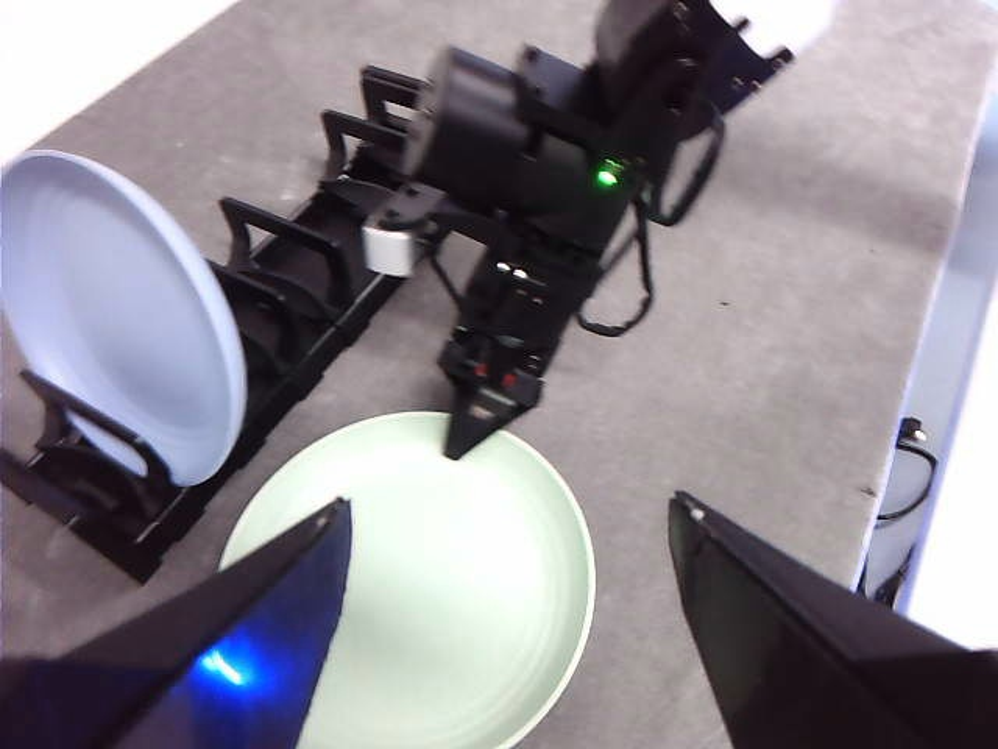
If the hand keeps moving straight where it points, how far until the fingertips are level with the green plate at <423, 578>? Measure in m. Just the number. 0.22
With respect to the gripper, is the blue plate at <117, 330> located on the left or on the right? left
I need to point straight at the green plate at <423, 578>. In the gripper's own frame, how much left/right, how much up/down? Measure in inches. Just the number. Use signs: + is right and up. (-2, -7)
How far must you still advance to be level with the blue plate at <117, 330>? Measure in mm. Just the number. 298
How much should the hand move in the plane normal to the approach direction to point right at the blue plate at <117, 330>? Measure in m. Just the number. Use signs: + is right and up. (-0.24, -0.05)
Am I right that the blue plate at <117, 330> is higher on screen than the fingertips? yes
